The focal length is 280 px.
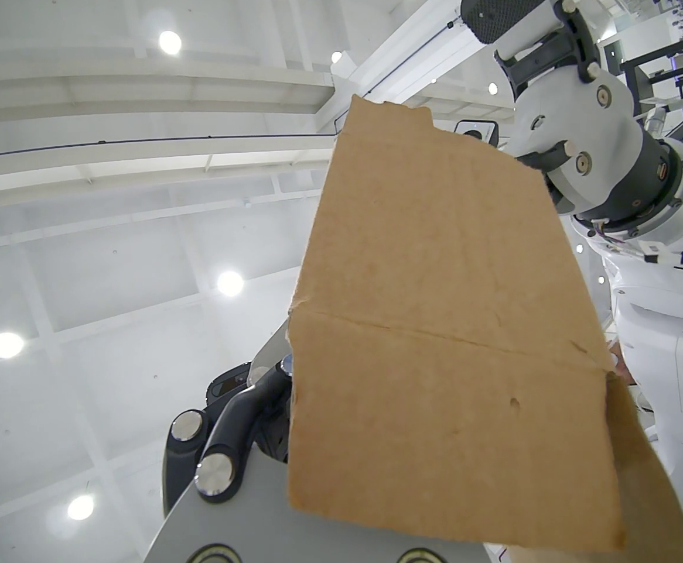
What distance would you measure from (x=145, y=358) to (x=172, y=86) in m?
2.61

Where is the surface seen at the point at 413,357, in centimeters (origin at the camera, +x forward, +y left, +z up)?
(6.1, -1.5, -1.6)

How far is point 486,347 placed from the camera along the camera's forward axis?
0.06 meters

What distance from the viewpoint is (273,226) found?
304.1cm

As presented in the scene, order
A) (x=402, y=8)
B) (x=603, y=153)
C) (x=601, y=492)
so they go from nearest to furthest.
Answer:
(x=601, y=492) → (x=603, y=153) → (x=402, y=8)

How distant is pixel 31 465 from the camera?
241.5 centimetres

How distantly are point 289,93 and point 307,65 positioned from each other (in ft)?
1.77

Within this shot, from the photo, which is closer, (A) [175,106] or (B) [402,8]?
(A) [175,106]

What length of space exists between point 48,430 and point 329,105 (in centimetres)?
437.7

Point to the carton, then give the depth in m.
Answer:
[442, 333], 0.064 m

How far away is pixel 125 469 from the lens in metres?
2.64

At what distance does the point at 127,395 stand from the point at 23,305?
1.29m

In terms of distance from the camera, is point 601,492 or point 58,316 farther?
point 58,316

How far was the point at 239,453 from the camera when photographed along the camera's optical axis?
0.06m

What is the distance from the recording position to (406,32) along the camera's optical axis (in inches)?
93.08

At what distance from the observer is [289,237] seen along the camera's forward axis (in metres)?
3.09

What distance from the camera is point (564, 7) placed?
0.12 metres

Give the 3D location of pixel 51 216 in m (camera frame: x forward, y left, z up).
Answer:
(2.521, 2.819, 0.624)
